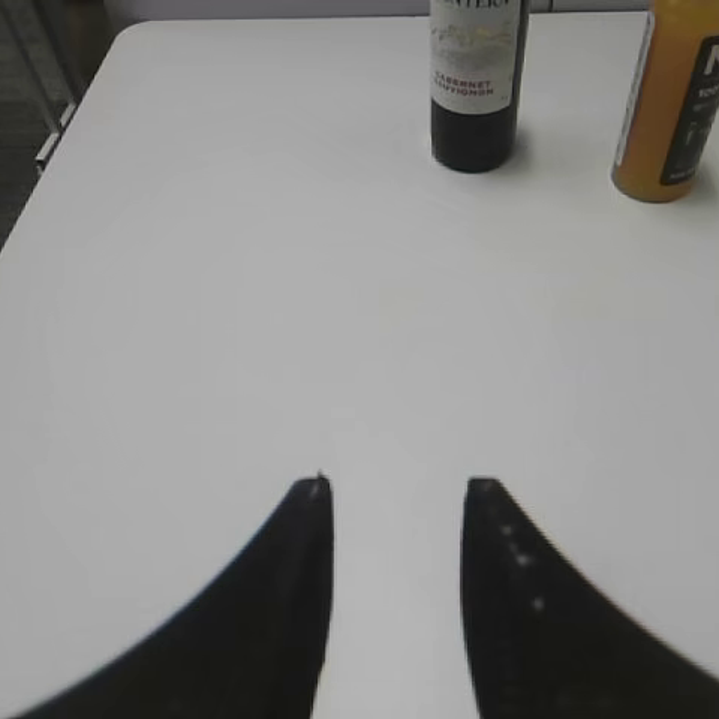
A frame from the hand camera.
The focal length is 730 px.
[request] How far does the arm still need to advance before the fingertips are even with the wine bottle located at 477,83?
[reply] Approximately 16.1 inches.
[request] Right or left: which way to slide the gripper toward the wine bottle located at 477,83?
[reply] I'd say right.
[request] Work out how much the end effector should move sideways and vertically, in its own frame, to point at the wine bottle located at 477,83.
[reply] Shift 2.2 inches to the right and 2.4 inches up.
